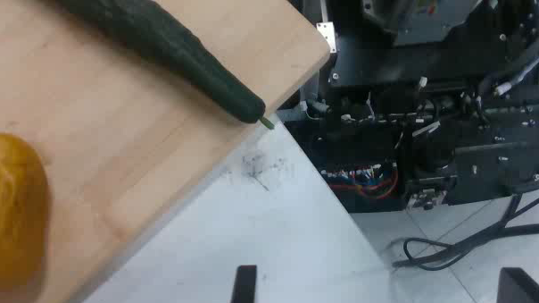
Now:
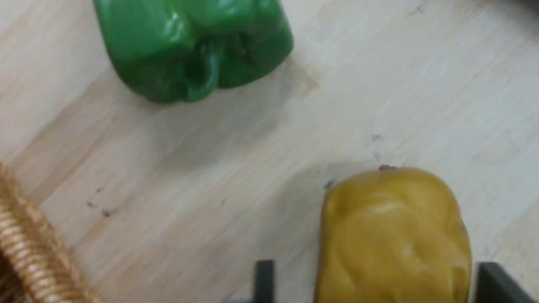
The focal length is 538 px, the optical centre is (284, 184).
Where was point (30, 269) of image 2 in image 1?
out of view
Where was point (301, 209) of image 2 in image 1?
out of view
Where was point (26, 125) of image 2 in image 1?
out of view
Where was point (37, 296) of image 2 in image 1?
out of view
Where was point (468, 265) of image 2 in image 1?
[15, 186]
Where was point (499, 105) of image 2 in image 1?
[88, 105]
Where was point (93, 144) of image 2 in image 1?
out of view
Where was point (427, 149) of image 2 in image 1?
[42, 132]
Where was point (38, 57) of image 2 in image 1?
out of view
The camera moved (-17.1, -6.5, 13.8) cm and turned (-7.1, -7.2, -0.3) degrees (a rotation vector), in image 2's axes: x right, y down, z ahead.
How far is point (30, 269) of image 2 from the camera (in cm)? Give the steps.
Match in image 1: out of view, so can't triangulate
Depth by eye ~ 15.8 cm
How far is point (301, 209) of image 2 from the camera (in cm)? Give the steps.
Match in image 1: out of view, so can't triangulate
Depth by eye ~ 22.8 cm
